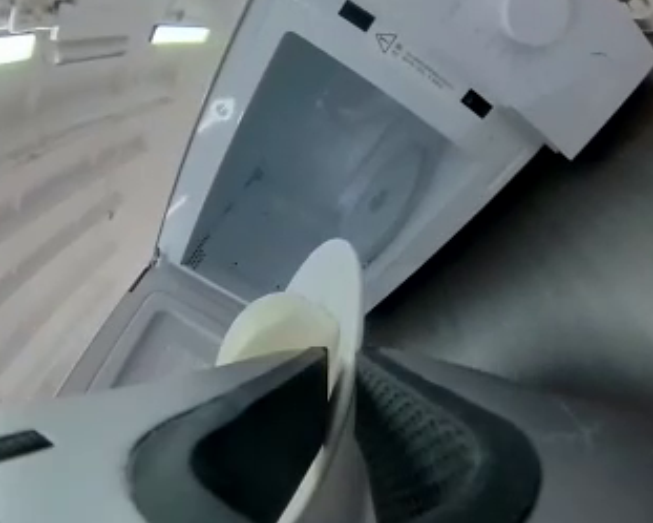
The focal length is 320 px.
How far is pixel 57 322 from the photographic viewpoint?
12.299ft

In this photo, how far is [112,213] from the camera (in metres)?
4.161

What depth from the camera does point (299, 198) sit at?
552mm

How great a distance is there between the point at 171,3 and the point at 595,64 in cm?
394.2

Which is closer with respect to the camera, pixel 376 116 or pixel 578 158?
pixel 578 158

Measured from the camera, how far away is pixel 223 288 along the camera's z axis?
36.8cm

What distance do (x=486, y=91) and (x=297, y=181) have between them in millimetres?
418

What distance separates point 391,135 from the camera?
46.2cm

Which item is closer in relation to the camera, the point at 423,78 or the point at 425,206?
the point at 423,78

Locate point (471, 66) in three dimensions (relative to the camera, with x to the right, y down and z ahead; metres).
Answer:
(0.084, -0.110, 0.149)

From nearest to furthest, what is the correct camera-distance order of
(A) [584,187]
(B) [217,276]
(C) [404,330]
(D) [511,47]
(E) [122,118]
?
1. (D) [511,47]
2. (A) [584,187]
3. (C) [404,330]
4. (B) [217,276]
5. (E) [122,118]

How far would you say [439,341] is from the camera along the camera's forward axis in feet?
0.833

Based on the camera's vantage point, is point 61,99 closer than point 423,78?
No

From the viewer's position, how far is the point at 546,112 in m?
0.157

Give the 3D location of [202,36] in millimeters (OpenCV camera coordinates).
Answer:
(-1622, -2747, 3211)

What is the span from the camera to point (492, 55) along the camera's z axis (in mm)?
141

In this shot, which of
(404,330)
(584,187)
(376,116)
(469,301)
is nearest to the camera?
(584,187)

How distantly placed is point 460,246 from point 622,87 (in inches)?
7.33

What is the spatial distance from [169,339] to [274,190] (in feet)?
0.992

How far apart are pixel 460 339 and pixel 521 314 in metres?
0.055

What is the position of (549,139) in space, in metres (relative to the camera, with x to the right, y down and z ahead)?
(0.148, -0.075, 0.171)

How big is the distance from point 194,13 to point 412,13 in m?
4.296

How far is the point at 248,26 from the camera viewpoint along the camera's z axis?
17.7 cm
